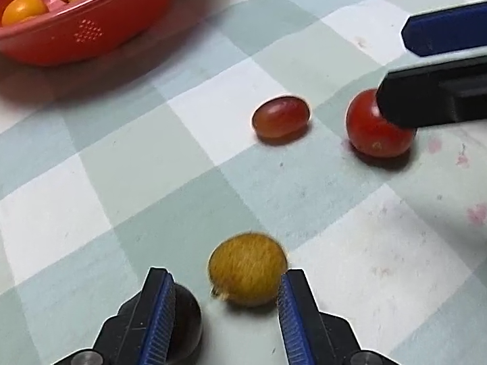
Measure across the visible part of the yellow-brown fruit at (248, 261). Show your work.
Actual span: about 2.7 cm
Endpoints: (233, 306), (259, 232)
Apparent span = sqrt((259 - 233)^2 + (306 - 232)^2) = 78 px
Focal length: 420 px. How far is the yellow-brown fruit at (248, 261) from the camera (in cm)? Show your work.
Depth = focal length * actual span / apparent span = 420 * 2.7 / 78 = 14.5 cm
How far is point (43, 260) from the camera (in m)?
0.174
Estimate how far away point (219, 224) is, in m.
0.171
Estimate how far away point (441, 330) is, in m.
0.129
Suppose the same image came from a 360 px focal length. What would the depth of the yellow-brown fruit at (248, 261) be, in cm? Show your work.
Depth = focal length * actual span / apparent span = 360 * 2.7 / 78 = 12.5 cm
